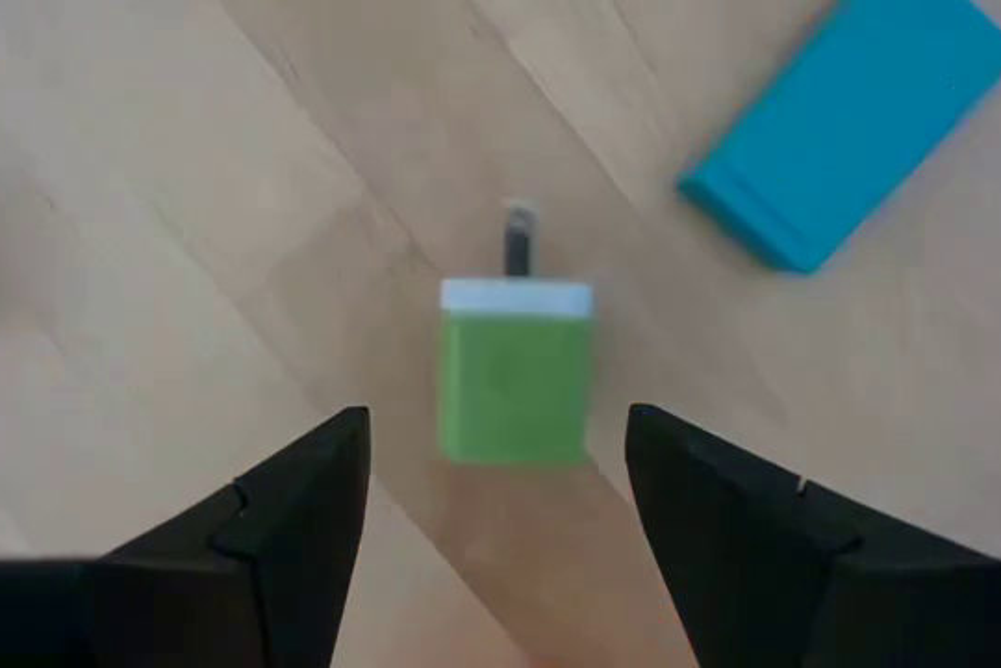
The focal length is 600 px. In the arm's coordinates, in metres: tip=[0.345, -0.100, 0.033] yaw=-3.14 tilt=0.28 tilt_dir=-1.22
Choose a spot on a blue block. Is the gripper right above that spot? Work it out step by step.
Blue block: at (905, 58)
Spot straight below the gripper: (506, 416)
Offset right in the image ≈ 0.081 m
Offset up in the image ≈ 0.074 m
Image right, in the arm's axes = (cos(yaw), sin(yaw)) = (cos(-3.14), sin(-3.14)) = (-1.000, -0.002)
Image up, in the arm's axes = (-sin(yaw), cos(yaw)) = (0.002, -1.000)
Move = offset right × image right + offset up × image up = 0.081 × (-1.000, -0.002) + 0.074 × (0.002, -1.000) = (-0.081, -0.074) m
New position = tip + move = (0.345, -0.100) + (-0.081, -0.074) = (0.264, -0.174) m
Distance to move = √((-0.081)² + (-0.074)²) = 0.110 m
Lined up (within 0.02 m)? 0.110 ≥ 0.02, so no
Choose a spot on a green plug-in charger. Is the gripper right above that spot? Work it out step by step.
Green plug-in charger: at (518, 318)
Spot straight below the gripper: (506, 416)
Offset right in the image ≈ 0.002 m
Offset up in the image ≈ 0.021 m
Image right, in the arm's axes = (cos(yaw), sin(yaw)) = (cos(-3.14), sin(-3.14)) = (-1.000, -0.002)
Image up, in the arm's axes = (-sin(yaw), cos(yaw)) = (0.002, -1.000)
Move = offset right × image right + offset up × image up = 0.002 × (-1.000, -0.002) + 0.021 × (0.002, -1.000) = (-0.002, -0.021) m
New position = tip + move = (0.345, -0.100) + (-0.002, -0.021) = (0.343, -0.121) m
Distance to move = √((-0.002)² + (-0.021)²) = 0.021 m
Lined up (within 0.02 m)? 0.021 ≥ 0.02, so no
